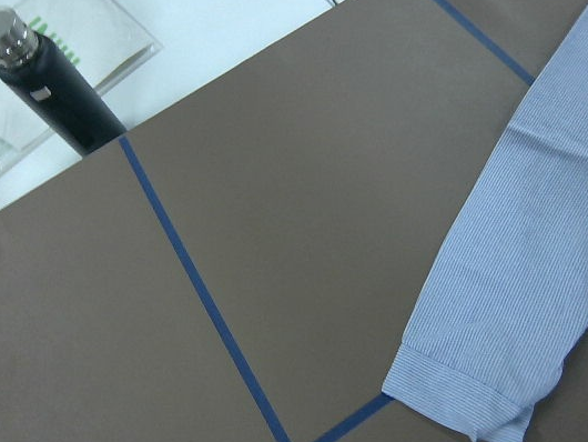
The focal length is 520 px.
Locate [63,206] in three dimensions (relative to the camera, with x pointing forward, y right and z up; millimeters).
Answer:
(588, -257, 17)

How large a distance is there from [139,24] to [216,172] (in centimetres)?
40.6

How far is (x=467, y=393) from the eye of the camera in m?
0.421

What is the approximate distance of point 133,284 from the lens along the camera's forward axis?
20.84 inches

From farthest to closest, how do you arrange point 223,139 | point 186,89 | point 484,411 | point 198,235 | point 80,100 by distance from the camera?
1. point 186,89
2. point 80,100
3. point 223,139
4. point 198,235
5. point 484,411

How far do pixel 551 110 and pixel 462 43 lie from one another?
0.128 meters

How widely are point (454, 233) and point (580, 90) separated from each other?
208mm

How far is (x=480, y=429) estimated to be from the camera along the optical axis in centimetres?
40.6

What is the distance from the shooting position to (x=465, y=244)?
18.79 inches

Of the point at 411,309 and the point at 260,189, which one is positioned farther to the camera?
the point at 260,189

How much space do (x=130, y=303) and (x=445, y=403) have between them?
31.2 cm

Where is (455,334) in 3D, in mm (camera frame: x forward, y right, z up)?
(444, 140, -99)

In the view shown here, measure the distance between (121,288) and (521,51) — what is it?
0.495 meters

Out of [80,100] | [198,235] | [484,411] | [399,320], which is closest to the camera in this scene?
[484,411]

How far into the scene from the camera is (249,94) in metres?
0.603

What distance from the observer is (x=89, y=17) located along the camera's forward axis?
2.824ft

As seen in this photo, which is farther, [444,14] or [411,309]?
[444,14]

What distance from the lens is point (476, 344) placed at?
17.13 inches

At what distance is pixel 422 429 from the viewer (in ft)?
1.388

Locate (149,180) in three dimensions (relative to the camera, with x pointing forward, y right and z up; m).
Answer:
(0.580, -0.160, 0.045)

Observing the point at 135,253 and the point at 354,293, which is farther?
the point at 135,253

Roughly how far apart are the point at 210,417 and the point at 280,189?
0.230 m

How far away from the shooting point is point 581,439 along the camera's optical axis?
0.397m
